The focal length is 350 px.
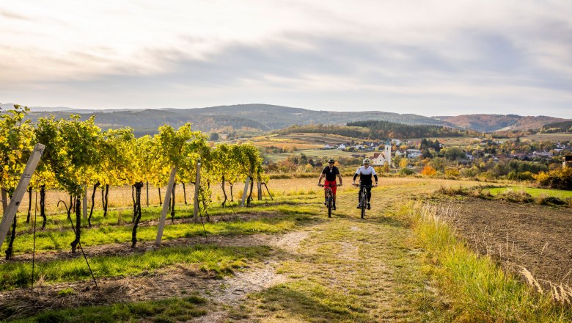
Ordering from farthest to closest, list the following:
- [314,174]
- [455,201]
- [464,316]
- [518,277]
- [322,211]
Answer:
[314,174] → [455,201] → [322,211] → [518,277] → [464,316]

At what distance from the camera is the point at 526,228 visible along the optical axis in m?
14.7

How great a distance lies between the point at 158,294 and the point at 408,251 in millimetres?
7338

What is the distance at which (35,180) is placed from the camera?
1301 centimetres

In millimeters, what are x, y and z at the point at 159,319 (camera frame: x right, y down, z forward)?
(-1908, 2383, 5262)

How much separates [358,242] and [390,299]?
187 inches

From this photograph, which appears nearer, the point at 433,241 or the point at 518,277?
the point at 518,277

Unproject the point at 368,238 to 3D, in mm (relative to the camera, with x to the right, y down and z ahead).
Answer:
(2841, 2665, 12016)

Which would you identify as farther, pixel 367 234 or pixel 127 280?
pixel 367 234

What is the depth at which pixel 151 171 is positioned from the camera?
13180 millimetres

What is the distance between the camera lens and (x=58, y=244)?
9.99m

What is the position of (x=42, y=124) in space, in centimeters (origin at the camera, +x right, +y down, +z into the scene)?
(-545, -83, 782)

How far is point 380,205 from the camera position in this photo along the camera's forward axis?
2116 cm

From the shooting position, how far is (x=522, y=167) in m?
72.2

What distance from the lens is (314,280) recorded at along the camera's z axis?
770 centimetres

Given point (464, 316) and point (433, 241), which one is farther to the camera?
point (433, 241)

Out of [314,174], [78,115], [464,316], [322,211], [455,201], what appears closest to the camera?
[464,316]

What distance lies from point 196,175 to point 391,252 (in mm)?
7751

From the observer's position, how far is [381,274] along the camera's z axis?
823 cm

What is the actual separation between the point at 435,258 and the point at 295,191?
67.4 ft

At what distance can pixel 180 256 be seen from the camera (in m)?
8.61

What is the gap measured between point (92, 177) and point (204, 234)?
18.9ft

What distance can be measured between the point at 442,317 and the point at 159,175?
36.5 ft
